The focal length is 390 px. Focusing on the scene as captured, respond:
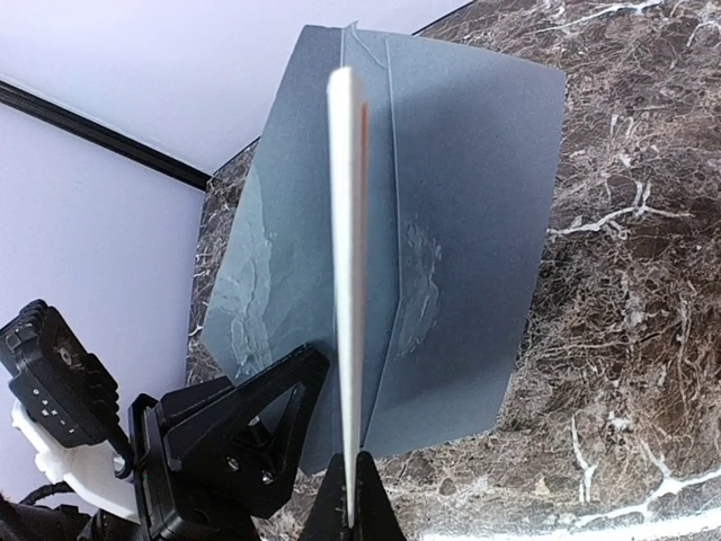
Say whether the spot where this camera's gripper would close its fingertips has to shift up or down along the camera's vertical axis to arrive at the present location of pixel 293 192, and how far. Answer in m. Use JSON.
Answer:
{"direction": "up", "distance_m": 0.081}

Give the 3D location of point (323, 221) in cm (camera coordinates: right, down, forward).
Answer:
(-1.0, -1.9, 14.6)

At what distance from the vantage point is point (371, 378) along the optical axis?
0.604ft

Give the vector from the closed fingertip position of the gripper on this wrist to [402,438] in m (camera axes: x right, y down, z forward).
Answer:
(0.030, 0.045, 0.114)

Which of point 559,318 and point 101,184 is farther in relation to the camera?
point 101,184

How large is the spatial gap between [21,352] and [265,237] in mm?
96

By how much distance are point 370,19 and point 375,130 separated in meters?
0.476

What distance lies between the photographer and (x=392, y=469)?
338mm

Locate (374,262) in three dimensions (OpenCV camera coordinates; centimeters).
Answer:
(1.0, -0.4, 16.5)

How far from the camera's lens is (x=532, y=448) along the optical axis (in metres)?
0.263

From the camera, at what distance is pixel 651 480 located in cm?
19.2

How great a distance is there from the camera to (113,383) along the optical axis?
13.7 cm

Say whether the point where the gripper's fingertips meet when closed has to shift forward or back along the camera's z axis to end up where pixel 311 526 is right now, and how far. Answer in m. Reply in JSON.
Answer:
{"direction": "back", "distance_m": 0.032}

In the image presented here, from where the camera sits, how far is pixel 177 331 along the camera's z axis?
70.2 cm

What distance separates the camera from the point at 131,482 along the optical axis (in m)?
0.134

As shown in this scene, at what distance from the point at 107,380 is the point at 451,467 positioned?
0.283 m

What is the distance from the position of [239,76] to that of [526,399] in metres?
0.628

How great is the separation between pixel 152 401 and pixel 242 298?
9.9cm

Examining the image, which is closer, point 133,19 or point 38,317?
point 38,317

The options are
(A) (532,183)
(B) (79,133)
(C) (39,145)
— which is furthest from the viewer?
(B) (79,133)

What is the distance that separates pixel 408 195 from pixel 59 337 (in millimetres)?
148

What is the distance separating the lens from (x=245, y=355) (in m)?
0.151

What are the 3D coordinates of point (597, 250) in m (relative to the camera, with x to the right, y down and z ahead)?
(0.203, -0.017, 0.272)

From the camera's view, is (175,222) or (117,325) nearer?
(117,325)

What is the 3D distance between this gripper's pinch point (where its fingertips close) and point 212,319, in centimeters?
7.9

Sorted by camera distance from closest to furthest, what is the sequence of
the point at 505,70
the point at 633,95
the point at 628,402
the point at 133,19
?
the point at 505,70, the point at 628,402, the point at 633,95, the point at 133,19

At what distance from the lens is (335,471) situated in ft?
0.265
